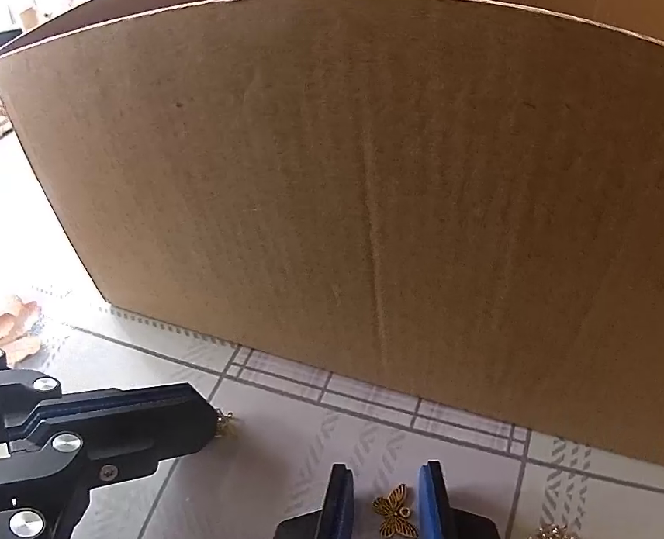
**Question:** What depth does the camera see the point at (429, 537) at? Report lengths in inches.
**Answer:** About 3 inches

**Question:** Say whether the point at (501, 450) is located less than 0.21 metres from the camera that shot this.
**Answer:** Yep

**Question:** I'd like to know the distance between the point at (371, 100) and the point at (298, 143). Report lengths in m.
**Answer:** About 0.02 metres

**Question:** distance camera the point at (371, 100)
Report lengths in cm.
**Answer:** About 7 centimetres

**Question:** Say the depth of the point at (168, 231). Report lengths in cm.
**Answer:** About 13 centimetres

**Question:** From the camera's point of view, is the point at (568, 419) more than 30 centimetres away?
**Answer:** Nope

